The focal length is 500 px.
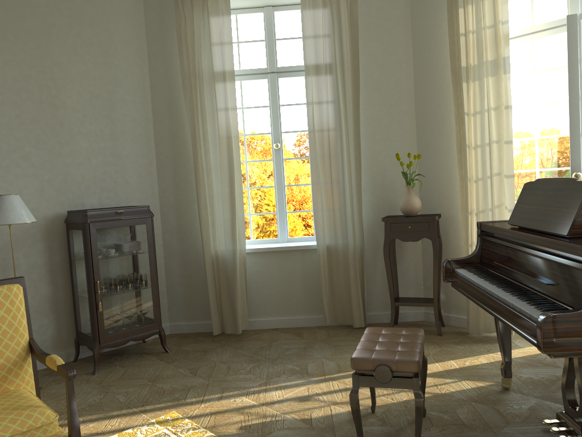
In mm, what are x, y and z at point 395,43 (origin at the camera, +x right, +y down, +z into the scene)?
(1054, -1757, 5066)

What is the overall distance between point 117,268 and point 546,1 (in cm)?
441

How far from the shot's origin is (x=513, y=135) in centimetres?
472

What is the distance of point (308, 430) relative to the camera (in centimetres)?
306

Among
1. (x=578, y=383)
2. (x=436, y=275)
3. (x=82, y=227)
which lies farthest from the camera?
(x=436, y=275)

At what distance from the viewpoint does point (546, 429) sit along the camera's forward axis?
2888 mm

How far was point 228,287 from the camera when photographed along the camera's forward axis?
5093mm

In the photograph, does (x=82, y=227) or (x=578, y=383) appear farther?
(x=82, y=227)

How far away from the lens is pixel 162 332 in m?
4.69

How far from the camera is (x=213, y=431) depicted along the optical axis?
3118mm

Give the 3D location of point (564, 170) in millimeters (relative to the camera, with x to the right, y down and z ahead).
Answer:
(2400, -422, 4429)

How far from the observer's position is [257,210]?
5549mm

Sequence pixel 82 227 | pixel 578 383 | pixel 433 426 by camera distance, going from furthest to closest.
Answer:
pixel 82 227 → pixel 433 426 → pixel 578 383

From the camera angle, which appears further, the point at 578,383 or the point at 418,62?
the point at 418,62

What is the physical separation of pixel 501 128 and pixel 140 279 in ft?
11.3

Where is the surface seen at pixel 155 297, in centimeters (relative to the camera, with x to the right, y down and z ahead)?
(-125, 72, 464)

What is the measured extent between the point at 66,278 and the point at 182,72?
226cm

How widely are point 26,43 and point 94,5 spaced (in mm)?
767

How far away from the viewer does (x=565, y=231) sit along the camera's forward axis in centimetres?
240

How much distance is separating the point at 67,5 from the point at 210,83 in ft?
4.73

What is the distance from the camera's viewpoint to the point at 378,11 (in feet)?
16.6

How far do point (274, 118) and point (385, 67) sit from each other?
127 cm
